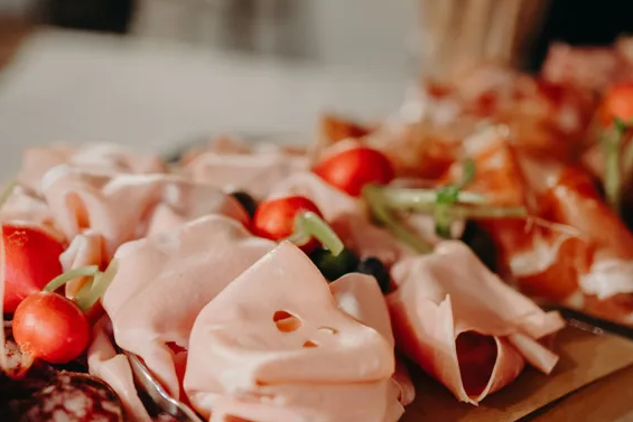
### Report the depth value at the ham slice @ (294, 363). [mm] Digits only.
319

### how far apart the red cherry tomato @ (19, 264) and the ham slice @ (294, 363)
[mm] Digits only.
98

